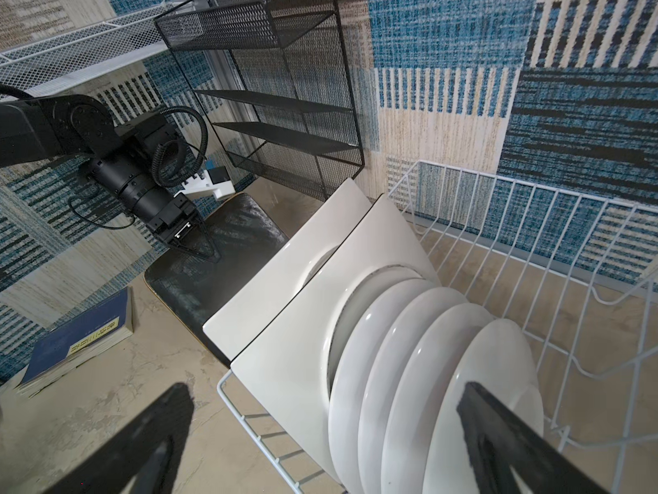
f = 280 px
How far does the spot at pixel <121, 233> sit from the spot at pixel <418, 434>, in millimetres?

725

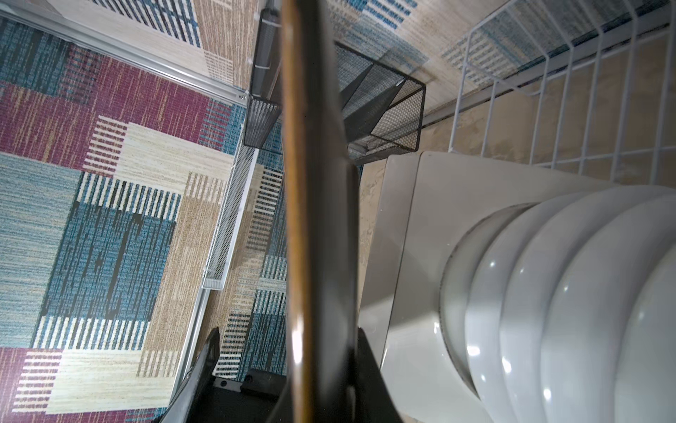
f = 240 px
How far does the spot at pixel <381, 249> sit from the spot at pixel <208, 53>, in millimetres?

581

